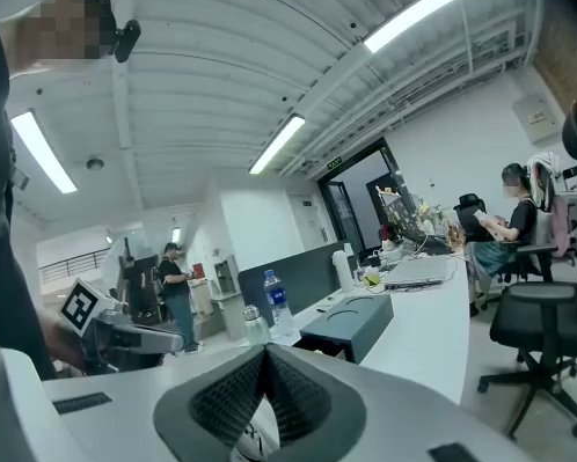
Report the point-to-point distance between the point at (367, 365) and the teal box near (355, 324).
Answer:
0.1 m
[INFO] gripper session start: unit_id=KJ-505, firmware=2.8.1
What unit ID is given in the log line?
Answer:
The unit ID is KJ-505.
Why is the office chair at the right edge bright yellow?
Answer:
The office chair at the right edge is black, not yellow.
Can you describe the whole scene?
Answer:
This is a wide-angle view of an office with a white ribbed ceiling and long strip lights. A white desk in the middle holds bottles, a grey-teal box and a laptop, with dark gripper fingers at the bottom of the view. One person stands in the background on the left, and another sits on the right near some office chairs.
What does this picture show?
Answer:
It shows a gripper's view of a white desk in a bright office, with a person standing on the left and another seated on the right.
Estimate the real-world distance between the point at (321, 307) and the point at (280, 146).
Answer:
2.1 m
